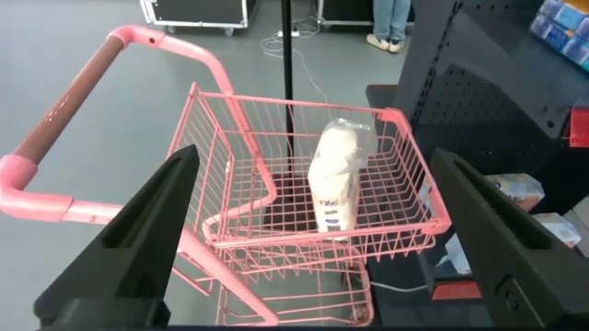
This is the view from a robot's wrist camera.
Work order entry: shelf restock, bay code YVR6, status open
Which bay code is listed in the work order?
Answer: The bay code listed is YVR6.
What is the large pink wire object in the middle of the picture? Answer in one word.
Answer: Cart
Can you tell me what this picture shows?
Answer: A pink wire shopping cart holding a white bagged item stands on a grey floor beside dark shelving, with dark gripper fingers at the sides of the view.
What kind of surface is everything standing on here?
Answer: A smooth grey floor
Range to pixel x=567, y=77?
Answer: 358 millimeters.
